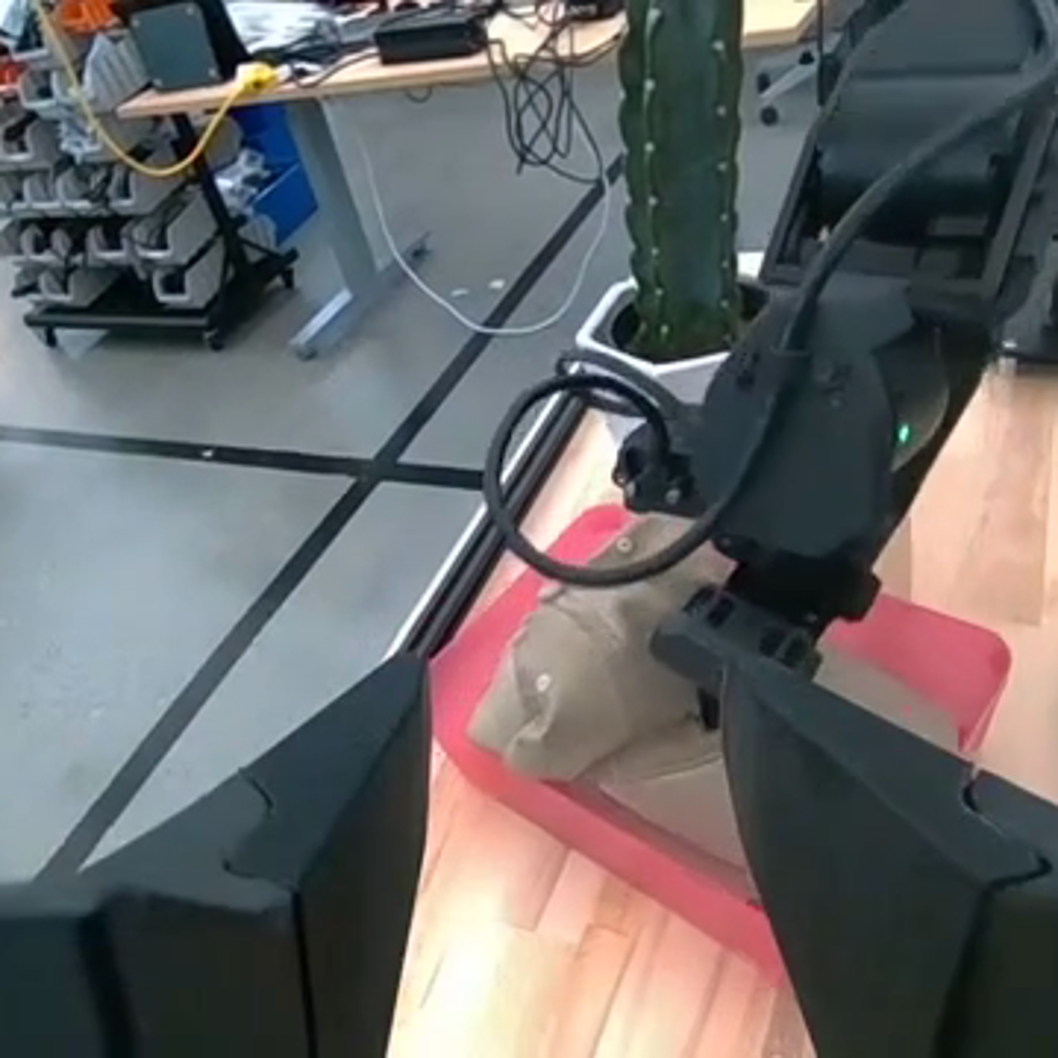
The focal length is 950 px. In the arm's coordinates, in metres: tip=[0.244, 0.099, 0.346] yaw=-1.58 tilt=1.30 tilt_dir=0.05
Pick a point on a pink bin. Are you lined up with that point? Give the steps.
Pink bin: pixel (933, 653)
Going straight down, the gripper lands: below the picture
Offset right in the picture: about 0.149 m
Offset up in the picture: about 0.280 m
Picture right, in the arm's axes = (cos(yaw), sin(yaw)) = (cos(-1.58), sin(-1.58)) = (-0.009, -1.000)
Picture up, in the arm's axes = (-sin(yaw), cos(yaw)) = (1.000, -0.009)
Move = offset right * picture right + offset up * picture up = 0.149 * (-0.009, -1.000) + 0.280 * (1.000, -0.009) = (0.279, -0.152) m
Target = tip + move = (0.244, 0.099) + (0.279, -0.152) = (0.523, -0.053) m
Distance to move = sqrt(0.279^2 + (-0.152)^2) = 0.318 m
Lined up (within 0.02 m)? 0.318 >= 0.02, so no
